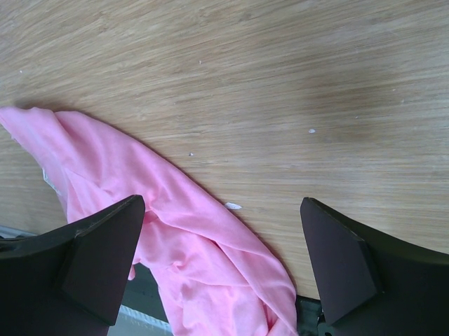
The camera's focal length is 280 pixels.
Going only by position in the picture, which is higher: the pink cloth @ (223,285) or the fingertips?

The fingertips.

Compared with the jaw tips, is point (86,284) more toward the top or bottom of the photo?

Bottom.

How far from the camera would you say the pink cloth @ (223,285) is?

28.7 cm.

